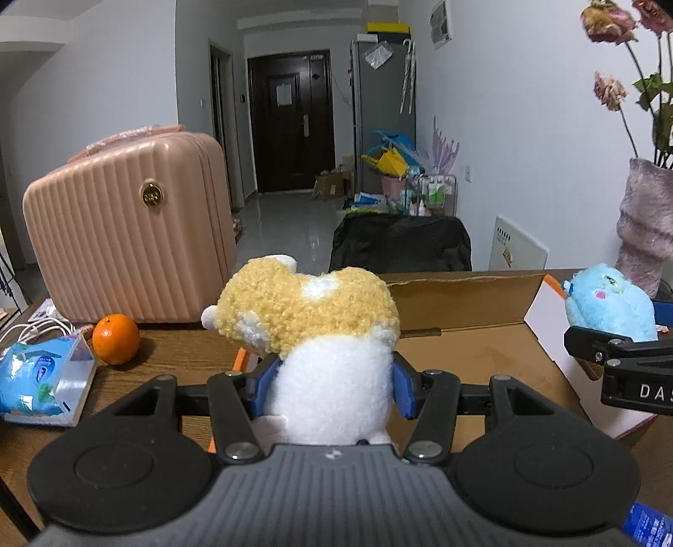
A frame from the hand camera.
farther object (point column 252, row 169 | point column 206, row 167) = point column 252, row 169
distance camera to point column 75, row 199 = 27.3 cm
distance camera to point column 339, row 264 = 108.9 cm
dist point column 75, row 199 to point column 339, row 264 = 88.0 cm
closest to lens, point column 168, row 272 or point column 320, row 140 = point column 168, row 272
est. distance point column 168, row 272 to point column 320, row 140 = 443.1 cm
point column 309, row 339 z-depth = 13.5 cm
